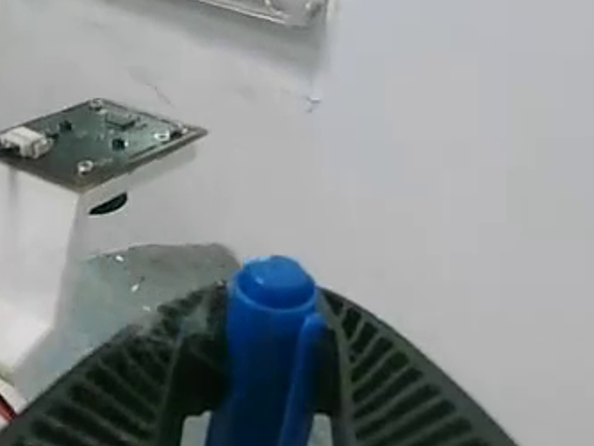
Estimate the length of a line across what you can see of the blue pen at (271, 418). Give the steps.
True size ≈ 1.4 cm
Endpoints: (217, 409), (310, 425)
Size in pixels = √((310 - 217)² + (425 - 409)²) = 94 px
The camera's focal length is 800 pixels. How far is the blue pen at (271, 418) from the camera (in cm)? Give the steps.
Depth = focal length · true size / size in pixels = 800 · 1.4 / 94 = 11.9 cm
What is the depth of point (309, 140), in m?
0.715
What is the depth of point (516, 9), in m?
0.555
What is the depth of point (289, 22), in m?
0.701
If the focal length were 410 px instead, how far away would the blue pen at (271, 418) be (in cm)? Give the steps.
Depth = focal length · true size / size in pixels = 410 · 1.4 / 94 = 6.1 cm
